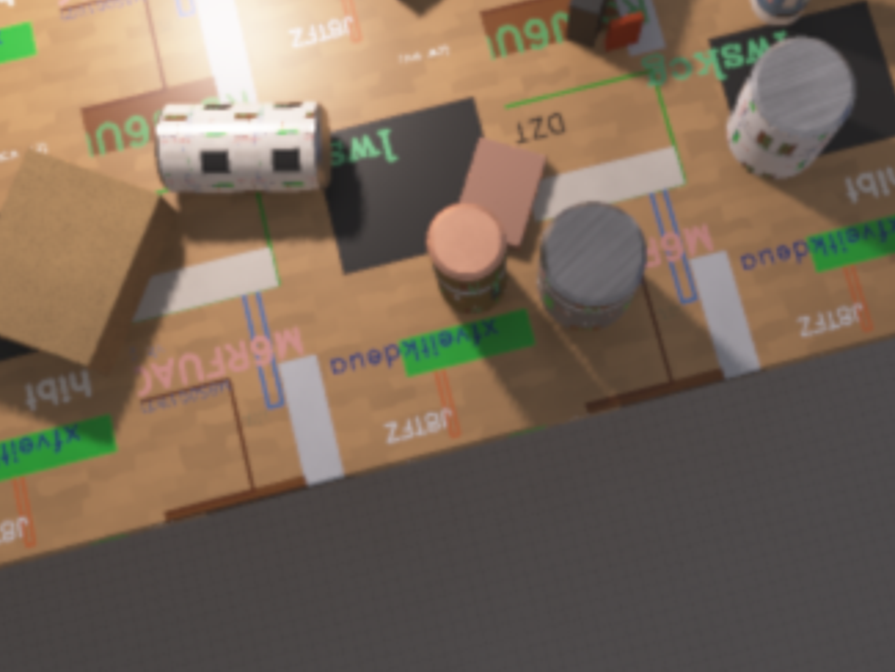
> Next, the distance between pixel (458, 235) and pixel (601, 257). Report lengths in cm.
10.0
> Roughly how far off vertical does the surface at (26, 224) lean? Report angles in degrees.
90
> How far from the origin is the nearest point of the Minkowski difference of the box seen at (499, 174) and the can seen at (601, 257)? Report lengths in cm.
2.0
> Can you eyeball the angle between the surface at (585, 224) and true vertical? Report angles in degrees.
89
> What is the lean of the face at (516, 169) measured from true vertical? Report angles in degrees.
90
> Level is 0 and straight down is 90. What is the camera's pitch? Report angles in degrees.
80
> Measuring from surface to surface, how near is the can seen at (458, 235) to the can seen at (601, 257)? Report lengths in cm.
2.3
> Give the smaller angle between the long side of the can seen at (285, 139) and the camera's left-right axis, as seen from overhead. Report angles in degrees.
1
